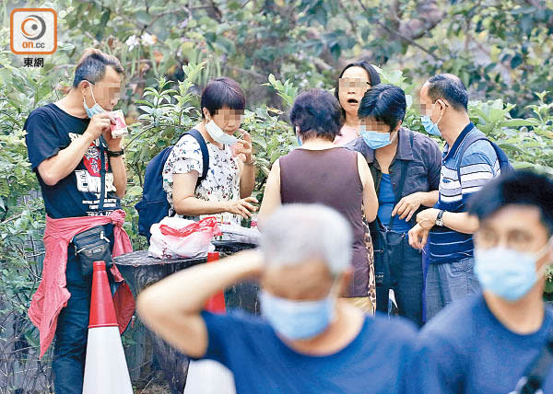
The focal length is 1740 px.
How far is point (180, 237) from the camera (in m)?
8.570
